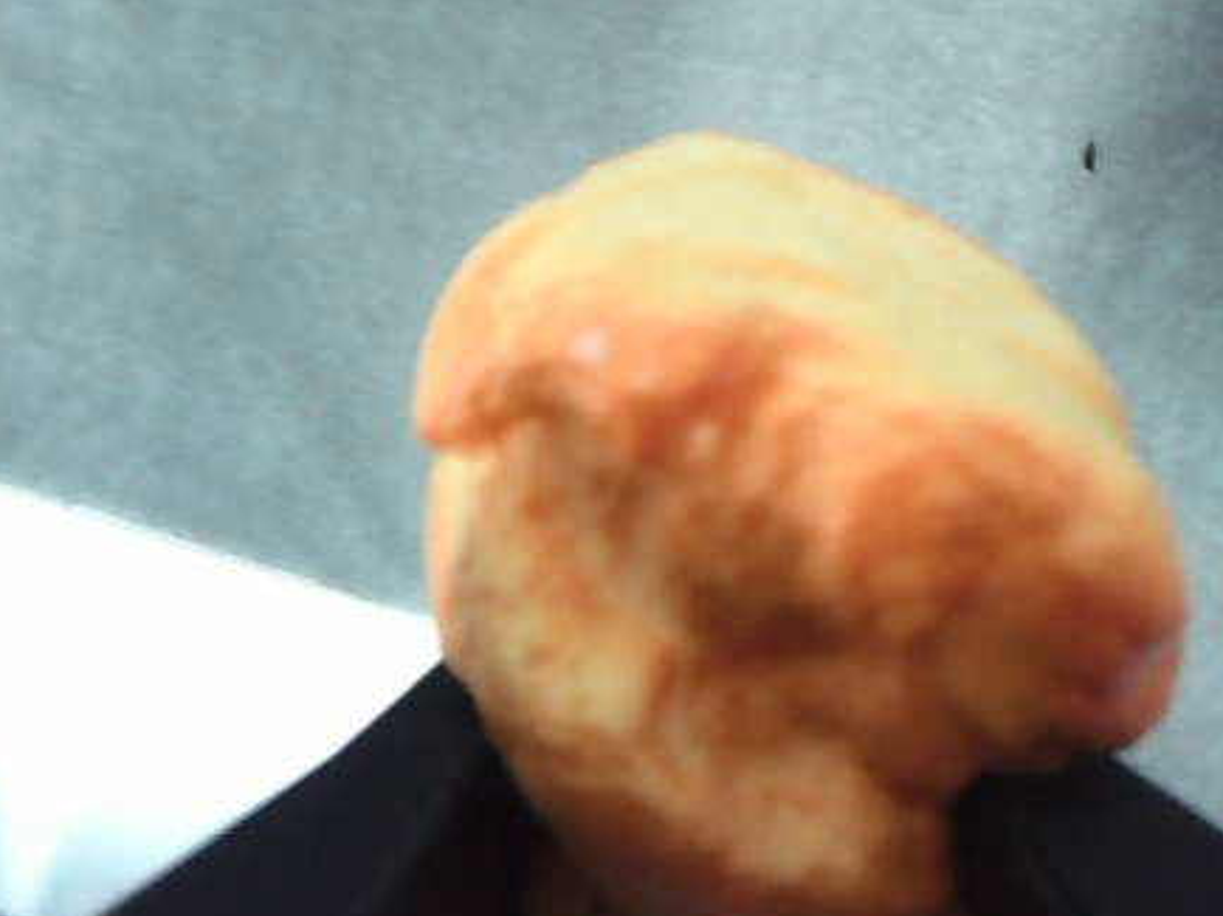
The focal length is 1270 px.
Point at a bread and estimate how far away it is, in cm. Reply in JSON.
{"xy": [787, 531], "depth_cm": 7.3}
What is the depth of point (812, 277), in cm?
8.6
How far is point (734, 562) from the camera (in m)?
0.074
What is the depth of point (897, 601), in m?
0.073
